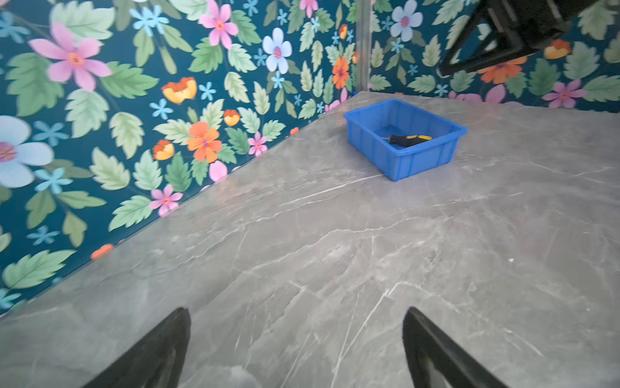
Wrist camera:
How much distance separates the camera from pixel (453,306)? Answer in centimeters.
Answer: around 22.7cm
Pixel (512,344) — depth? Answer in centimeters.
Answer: around 19.7cm
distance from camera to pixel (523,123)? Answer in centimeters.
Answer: around 46.5cm
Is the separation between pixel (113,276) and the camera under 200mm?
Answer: no
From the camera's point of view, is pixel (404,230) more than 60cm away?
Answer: no
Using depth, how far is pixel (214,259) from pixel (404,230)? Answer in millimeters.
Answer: around 284mm
